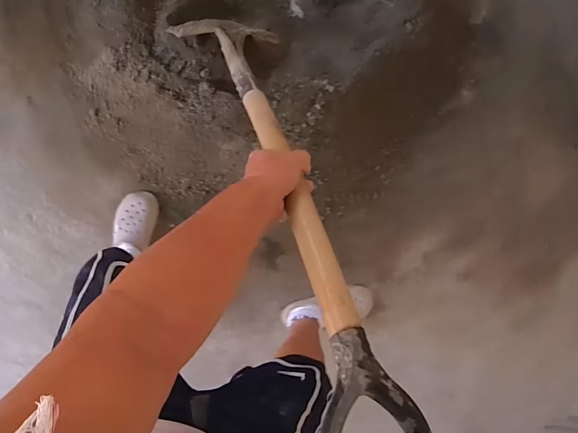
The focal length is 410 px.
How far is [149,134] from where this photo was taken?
0.99 meters

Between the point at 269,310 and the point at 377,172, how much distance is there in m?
0.51

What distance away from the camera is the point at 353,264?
121.0 centimetres

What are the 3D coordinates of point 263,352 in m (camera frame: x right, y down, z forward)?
(-0.075, 0.439, 1.253)

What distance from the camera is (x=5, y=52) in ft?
3.13

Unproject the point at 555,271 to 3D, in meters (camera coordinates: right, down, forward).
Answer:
(1.020, 0.173, 1.276)

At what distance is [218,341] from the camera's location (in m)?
1.21

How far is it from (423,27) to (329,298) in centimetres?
82.6

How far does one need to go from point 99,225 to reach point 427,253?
1.00 metres

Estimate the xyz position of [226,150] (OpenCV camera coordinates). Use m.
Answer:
(-0.150, -0.162, 0.971)

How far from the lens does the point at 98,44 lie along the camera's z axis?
905mm

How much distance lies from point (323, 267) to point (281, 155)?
0.15 meters

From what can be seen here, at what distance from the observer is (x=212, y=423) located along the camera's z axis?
52.2cm

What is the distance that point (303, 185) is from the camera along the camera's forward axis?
0.50 metres

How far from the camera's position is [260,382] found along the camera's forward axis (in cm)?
66.7

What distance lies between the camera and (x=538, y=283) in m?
1.28
